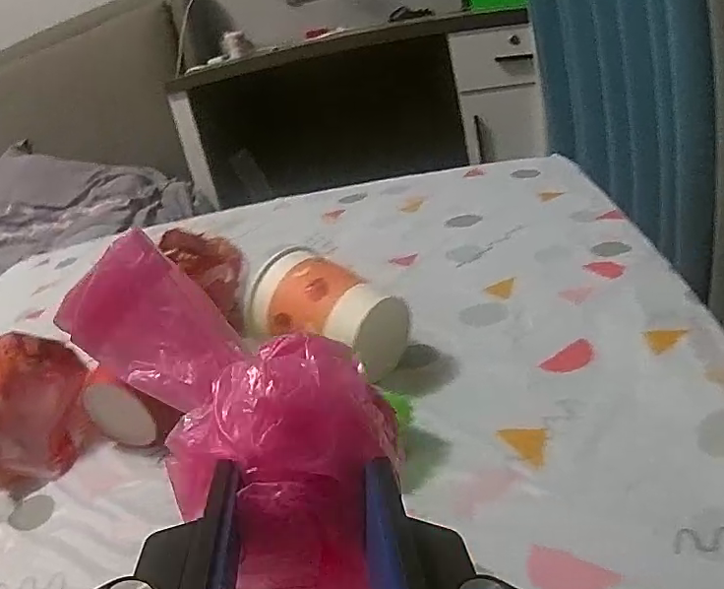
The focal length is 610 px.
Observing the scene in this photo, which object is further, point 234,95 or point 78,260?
point 234,95

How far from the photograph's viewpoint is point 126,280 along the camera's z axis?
5.75 inches

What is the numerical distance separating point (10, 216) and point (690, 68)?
5.600 ft

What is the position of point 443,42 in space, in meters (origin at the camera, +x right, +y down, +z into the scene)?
(0.207, -0.615, 1.400)

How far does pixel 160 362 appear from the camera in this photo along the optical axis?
0.475 ft

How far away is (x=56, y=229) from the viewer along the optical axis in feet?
4.679

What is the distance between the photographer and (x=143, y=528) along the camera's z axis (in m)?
0.272

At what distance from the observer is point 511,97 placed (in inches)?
55.02

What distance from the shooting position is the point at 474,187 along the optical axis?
0.647 m

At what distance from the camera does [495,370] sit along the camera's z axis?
1.125ft

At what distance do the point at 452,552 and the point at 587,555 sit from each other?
0.162 metres

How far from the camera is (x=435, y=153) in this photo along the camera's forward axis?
5.201 ft

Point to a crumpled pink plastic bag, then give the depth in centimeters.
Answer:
[276,420], 11.6 centimeters

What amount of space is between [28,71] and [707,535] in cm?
217.7

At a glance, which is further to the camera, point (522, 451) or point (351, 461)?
point (522, 451)

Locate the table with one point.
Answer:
[601,479]

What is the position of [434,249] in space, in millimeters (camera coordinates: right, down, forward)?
(61, -38, 515)

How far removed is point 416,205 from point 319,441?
0.524m

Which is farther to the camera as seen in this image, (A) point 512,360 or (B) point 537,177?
(B) point 537,177
